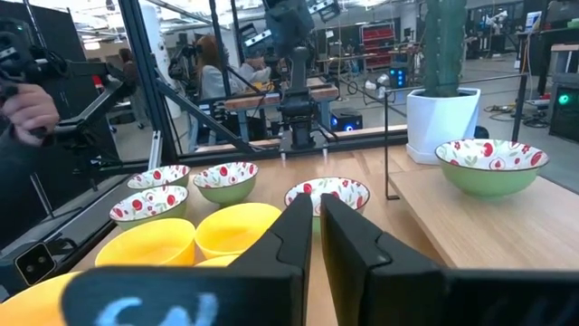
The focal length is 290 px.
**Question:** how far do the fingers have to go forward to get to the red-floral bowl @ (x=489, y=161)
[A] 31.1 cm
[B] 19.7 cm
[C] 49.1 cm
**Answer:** A

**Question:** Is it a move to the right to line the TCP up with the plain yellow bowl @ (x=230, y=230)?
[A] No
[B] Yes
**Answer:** A

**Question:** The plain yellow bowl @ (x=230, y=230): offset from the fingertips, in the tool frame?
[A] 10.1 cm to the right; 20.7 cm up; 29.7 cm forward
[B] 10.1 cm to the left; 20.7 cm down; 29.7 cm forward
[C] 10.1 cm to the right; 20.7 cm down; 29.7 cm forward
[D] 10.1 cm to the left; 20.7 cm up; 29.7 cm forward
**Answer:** B

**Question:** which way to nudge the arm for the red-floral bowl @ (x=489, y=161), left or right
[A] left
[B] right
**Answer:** B

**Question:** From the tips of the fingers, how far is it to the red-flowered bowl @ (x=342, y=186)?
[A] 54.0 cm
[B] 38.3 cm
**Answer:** B

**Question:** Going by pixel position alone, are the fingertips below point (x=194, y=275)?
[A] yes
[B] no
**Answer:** B

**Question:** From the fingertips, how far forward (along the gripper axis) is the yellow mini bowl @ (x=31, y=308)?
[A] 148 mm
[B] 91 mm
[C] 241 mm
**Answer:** A

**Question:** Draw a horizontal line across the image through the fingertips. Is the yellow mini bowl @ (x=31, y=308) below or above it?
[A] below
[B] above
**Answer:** A

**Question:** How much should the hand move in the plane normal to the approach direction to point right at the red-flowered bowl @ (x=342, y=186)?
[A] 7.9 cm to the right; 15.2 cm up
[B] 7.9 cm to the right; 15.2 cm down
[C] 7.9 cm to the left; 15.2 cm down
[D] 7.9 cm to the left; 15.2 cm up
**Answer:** B

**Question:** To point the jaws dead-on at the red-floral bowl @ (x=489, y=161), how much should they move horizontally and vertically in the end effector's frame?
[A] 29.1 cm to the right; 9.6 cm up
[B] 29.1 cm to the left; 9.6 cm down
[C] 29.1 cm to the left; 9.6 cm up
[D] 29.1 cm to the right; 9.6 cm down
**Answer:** D

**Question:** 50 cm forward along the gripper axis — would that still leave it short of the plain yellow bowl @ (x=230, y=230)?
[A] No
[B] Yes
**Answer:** A

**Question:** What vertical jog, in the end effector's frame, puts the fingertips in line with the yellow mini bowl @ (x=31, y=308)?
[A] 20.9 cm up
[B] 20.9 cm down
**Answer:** B

